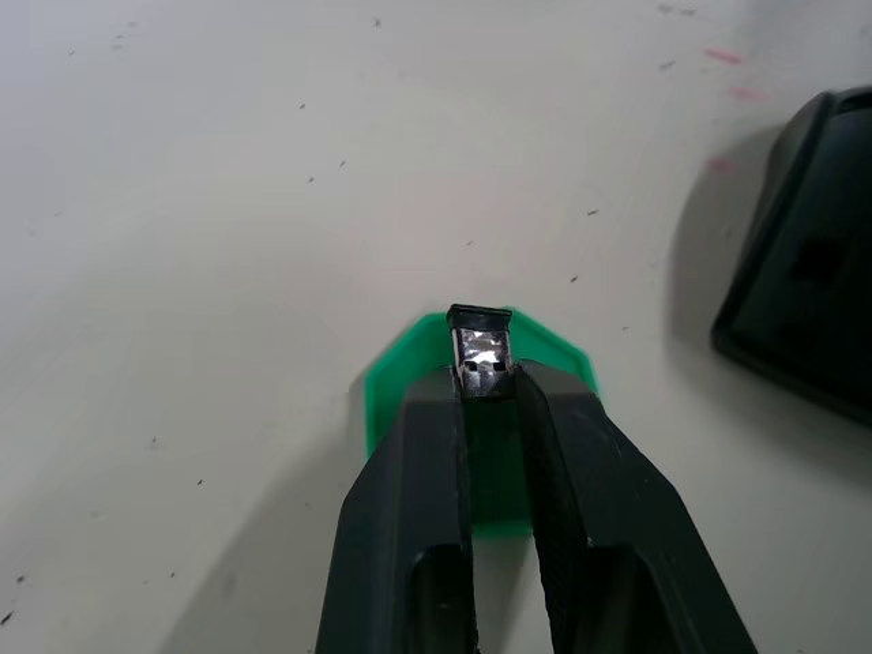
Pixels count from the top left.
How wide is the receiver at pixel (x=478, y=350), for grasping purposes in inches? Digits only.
0.4
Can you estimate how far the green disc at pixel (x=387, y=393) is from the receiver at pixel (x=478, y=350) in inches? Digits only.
0.8
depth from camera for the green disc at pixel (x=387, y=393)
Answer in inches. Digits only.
4.3
